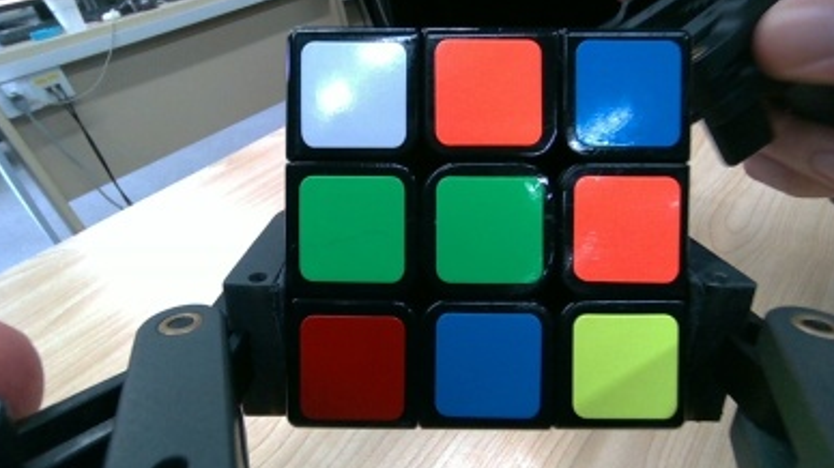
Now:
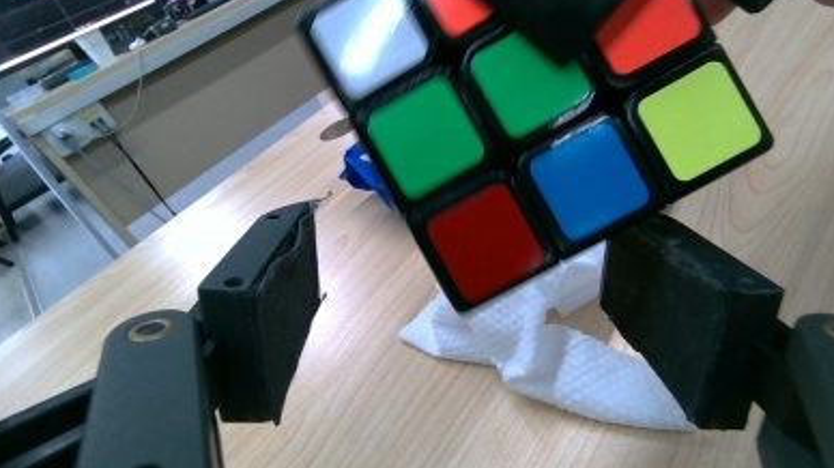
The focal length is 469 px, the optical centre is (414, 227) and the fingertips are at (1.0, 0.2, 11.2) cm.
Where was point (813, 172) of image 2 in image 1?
[766, 241]
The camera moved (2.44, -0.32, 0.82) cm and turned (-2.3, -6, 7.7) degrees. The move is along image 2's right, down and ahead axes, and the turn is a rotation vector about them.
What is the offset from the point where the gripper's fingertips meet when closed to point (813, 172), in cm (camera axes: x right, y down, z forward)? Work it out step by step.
Same point in image 1: (766, 241)
Lens distortion: small
With the camera's turn undone = (766, 241) rotated by (2.3, 6, -7.7) degrees = (847, 167)
Parallax in x = 847 - 813 = 34 px
Pixels from centre = 847 - 414 = 433 px
Depth = (focal length * move right - pixels from centre * move ahead) / parallax = (469 * 2.44 - 433 * 0.82) / 34 = (1144.36 - 355.06) / 34 = 789.3 / 34 = 23.2 cm
Right of the camera: about 20.0 cm
Down from the camera: about -2.7 cm
From the fingertips = (right, down, depth) - fingertips = (20.0, -2.7, 23.2) - (1.0, 0.2, 11.2) = (19.0, -2.9, 12.0) cm
Is that point where the fingertips would close? no
